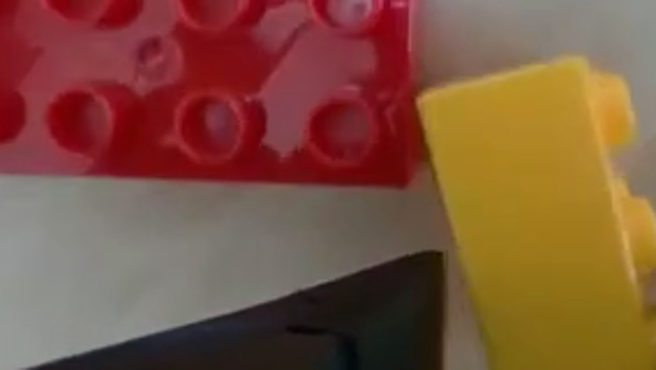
**Question:** How far is the red block at 160,54 from me, looking through this camera? I need it in cm. Tell me briefly.
**Answer:** 9.8 centimetres or so.

**Question:** Would you say the yellow block at 557,287 sits under 4.4 centimetres away from the camera?
**Answer:** no

**Question:** Find the depth of the spot at 77,172. I need it in cm. Tell me briefly.
**Answer:** Its depth is about 10.1 centimetres.

**Question:** What is the distance between the camera and the spot at 185,250? I need it in cm. Tell me briefly.
**Answer:** 11.8 centimetres, roughly.

**Question:** how far between the yellow block at 557,287 and the red block at 160,54
I need it in cm. Tell me briefly.
**Answer:** Somewhere around 5.6 centimetres.

**Question:** Identify the one closer to the camera: the spot at 548,250 or the spot at 209,223. Tell me briefly.
**Answer:** The spot at 548,250 is closest.

**Question:** How far is the spot at 118,98 from where the picture was taken? I need it in cm. Tell me briefly.
**Answer:** The camera is 9.8 centimetres from the spot at 118,98.

**Question:** Let me know the depth of the spot at 236,126. I need it in cm. Tell me briefly.
**Answer:** I'd say 9.8 centimetres.

